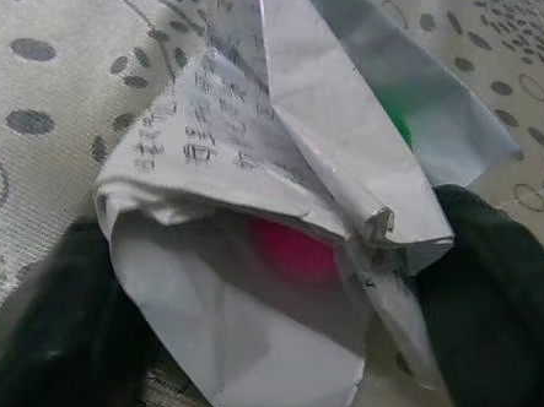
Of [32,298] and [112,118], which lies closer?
[32,298]

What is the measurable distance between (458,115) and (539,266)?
40mm

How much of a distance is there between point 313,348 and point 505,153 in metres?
0.06

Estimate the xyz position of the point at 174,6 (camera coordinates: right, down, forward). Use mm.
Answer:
(-22, -44, 109)

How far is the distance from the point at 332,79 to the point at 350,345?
1.72 inches

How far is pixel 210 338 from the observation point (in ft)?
0.25

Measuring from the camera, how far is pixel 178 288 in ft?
0.24

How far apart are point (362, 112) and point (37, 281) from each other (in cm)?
5.8

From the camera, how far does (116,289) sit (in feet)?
0.23

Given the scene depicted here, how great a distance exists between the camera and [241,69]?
0.09 m

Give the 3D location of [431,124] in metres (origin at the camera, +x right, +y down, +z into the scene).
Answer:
(0.032, -0.016, 0.100)

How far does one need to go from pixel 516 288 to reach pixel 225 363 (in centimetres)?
4.3

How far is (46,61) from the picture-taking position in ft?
0.30

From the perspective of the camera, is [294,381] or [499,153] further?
[499,153]

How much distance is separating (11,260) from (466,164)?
0.279 ft

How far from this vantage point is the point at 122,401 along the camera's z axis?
71mm

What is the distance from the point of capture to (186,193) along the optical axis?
70 mm

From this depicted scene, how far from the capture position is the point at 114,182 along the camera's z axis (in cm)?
7.2

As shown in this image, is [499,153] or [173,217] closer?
[173,217]

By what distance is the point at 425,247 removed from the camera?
0.255 feet

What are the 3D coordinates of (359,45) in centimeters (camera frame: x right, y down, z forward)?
(1.7, -3.0, 9.6)
